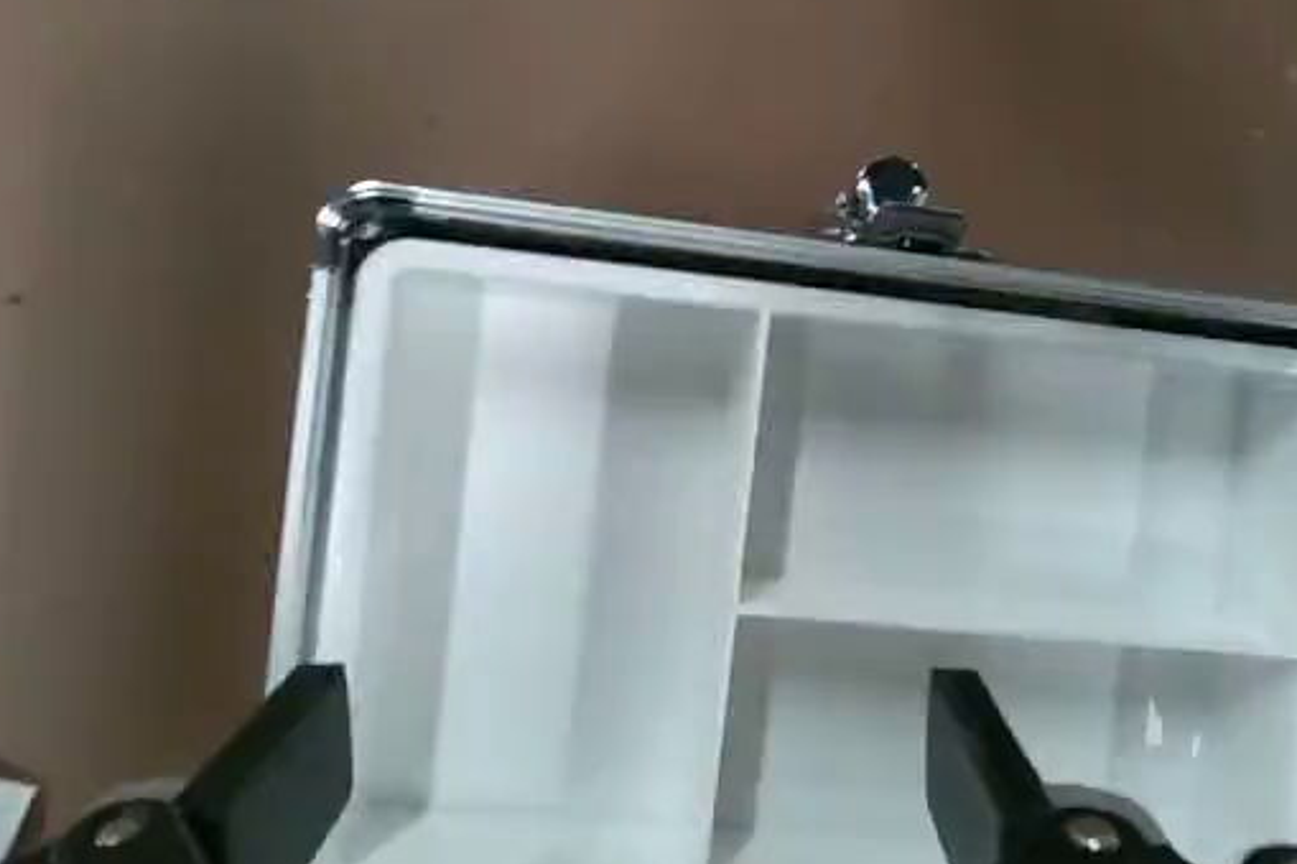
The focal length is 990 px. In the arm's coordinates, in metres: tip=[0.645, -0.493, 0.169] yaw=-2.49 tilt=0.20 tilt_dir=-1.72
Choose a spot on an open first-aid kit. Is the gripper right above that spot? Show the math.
Open first-aid kit: pixel (844, 579)
Where the gripper would land: (617, 572)
Offset right in the image: about 0.056 m
Offset up in the image: about -0.002 m
Image right, in the arm's axes = (cos(yaw), sin(yaw)) = (cos(-2.49), sin(-2.49)) = (-0.795, -0.606)
Image up, in the arm's axes = (-sin(yaw), cos(yaw)) = (0.606, -0.795)
Move = offset right * image right + offset up * image up = 0.056 * (-0.795, -0.606) + (-0.002) * (0.606, -0.795) = (-0.046, -0.032) m
New position = tip + move = (0.645, -0.493) + (-0.046, -0.032) = (0.599, -0.525) m
Distance to move = sqrt((-0.046)^2 + (-0.032)^2) = 0.056 m
Lined up (within 0.02 m)? 0.056 >= 0.02, so no
